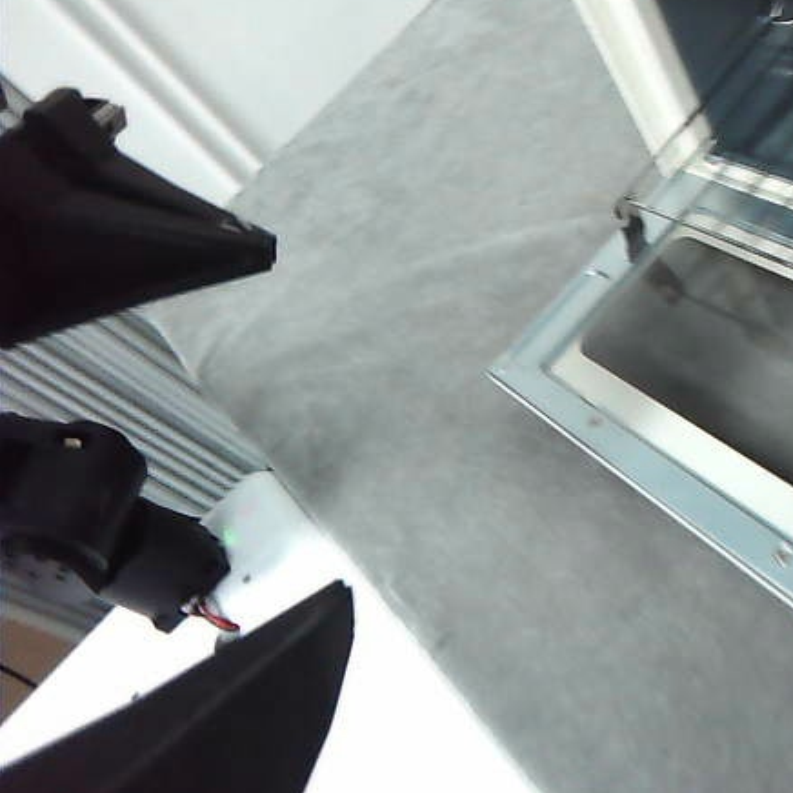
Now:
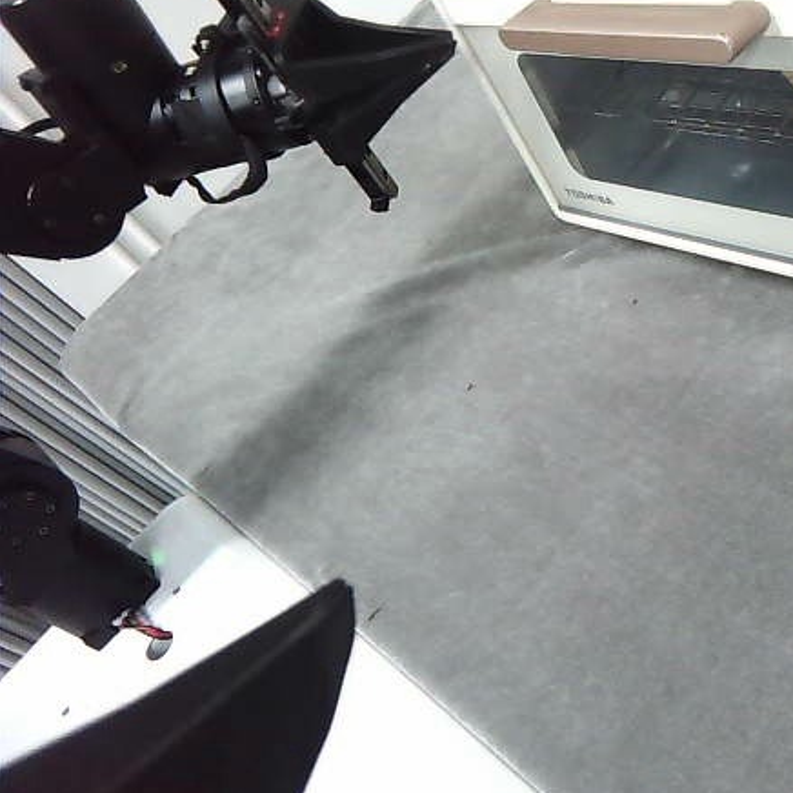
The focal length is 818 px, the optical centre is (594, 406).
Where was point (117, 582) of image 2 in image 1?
[185, 566]
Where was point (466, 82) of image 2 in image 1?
[574, 7]
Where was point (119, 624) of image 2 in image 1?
[187, 611]
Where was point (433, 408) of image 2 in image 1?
[518, 405]
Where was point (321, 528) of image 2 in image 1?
[393, 530]
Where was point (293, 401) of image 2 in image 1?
[372, 376]
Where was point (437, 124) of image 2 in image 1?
[539, 57]
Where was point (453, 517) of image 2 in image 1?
[534, 541]
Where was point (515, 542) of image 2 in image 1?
[600, 583]
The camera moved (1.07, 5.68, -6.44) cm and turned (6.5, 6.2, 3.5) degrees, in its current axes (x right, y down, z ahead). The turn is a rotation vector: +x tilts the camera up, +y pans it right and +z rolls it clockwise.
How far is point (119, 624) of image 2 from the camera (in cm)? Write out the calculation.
In image 1: (187, 611)
Lens distortion: small
With the camera's turn undone = (187, 611) rotated by (-6.5, -6.2, -3.5) degrees = (69, 760)
Parallax in y = 760 - 624 = 136 px
Pixels from centre = 760 - 406 = 354 px
Depth = (focal length * move down - pixels from centre * move ahead) / parallax = (818 * 5.68 - 354 * (-6.44)) / 136 = (4646.24 - (-2279.76)) / 136 = 6926 / 136 = 50.9 cm
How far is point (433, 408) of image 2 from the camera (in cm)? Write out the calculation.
In image 1: (518, 405)
Lens distortion: small
With the camera's turn undone = (518, 405) rotated by (-6.5, -6.2, -3.5) degrees = (430, 506)
Parallax in y = 506 - 408 = 98 px
Pixels from centre = 506 - 406 = 100 px
Depth = (focal length * move down - pixels from centre * move ahead) / parallax = (818 * 5.68 - 100 * (-6.44)) / 98 = (4646.24 - (-644)) / 98 = 5290.24 / 98 = 54.0 cm
